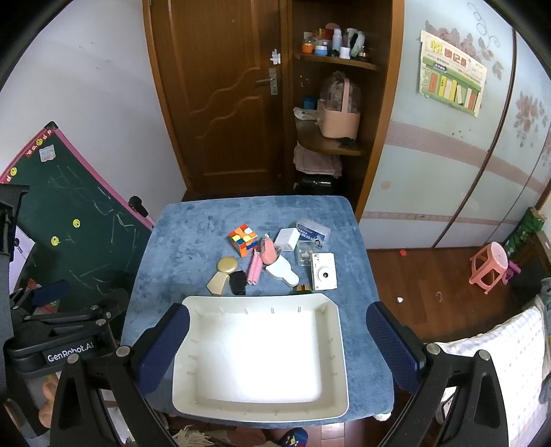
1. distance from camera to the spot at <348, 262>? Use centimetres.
52.7 cm
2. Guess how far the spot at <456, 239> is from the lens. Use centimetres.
123.0 cm
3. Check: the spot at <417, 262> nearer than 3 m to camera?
yep
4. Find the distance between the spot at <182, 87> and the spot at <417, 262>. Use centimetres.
198.5 cm
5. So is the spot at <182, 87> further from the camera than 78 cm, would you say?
yep
